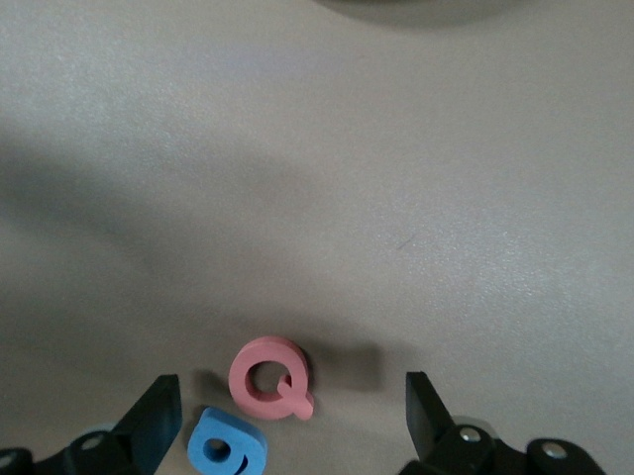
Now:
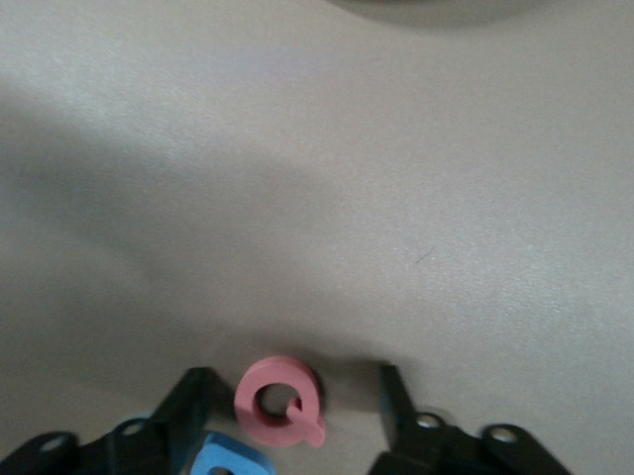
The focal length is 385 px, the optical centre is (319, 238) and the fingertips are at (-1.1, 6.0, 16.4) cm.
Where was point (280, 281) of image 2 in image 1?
[271, 266]
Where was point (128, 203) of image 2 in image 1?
[128, 193]
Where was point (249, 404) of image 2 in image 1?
[242, 380]
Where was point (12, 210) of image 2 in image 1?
[18, 200]
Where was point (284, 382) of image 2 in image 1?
[275, 360]
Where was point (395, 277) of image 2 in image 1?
[379, 262]
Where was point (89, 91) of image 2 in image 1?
[89, 87]
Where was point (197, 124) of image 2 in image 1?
[192, 118]
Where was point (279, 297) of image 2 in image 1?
[270, 281]
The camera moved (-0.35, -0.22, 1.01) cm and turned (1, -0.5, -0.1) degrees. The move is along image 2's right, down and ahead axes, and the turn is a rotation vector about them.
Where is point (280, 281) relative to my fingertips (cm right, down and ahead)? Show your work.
In image 1: (271, 266)
Lens distortion: small
Without the rotation = (271, 266) rotated by (-1, 0.5, 0.1) degrees = (274, 273)
Parallax in y = 273 - 281 = -8 px, too small to triangulate
Depth by eye ≈ 15.1 cm
Right of the camera = (x - centre x) × depth / focal length = (280 - 319) × 15.1 / 385 = -1.5 cm
Down from the camera = (y - centre y) × depth / focal length = (281 - 238) × 15.1 / 385 = 1.7 cm
Offset = (right, down, depth) - fingertips = (-1.5, 1.7, 15.1) - (-1.1, 6.0, 16.4) = (-0.4, -4.3, -1.3) cm
Between the fingers? no
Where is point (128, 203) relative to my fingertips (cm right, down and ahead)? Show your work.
In image 1: (128, 193)
Lens distortion: small
Without the rotation = (128, 193) rotated by (-1, 0.5, 0.1) degrees = (133, 200)
Parallax in x = 133 - 128 = 5 px, too small to triangulate
Depth by eye ≈ 15.0 cm
Right of the camera = (x - centre x) × depth / focal length = (128 - 319) × 15.0 / 385 = -7.4 cm
Down from the camera = (y - centre y) × depth / focal length = (203 - 238) × 15.0 / 385 = -1.4 cm
Offset = (right, down, depth) - fingertips = (-7.4, -1.4, 15.0) - (-1.1, 6.0, 16.4) = (-6.3, -7.4, -1.4) cm
Between the fingers? no
